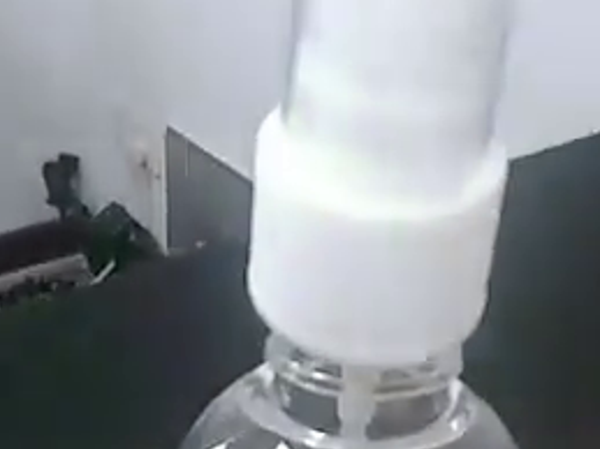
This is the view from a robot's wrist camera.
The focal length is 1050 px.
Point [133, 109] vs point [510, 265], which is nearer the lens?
point [510, 265]
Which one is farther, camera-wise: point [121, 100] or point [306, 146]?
point [121, 100]
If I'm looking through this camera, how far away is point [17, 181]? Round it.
5 feet
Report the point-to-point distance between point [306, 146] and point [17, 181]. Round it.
5 feet
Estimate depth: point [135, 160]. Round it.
5 feet
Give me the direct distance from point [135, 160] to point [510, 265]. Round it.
3 feet
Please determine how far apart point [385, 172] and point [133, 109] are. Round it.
4 feet
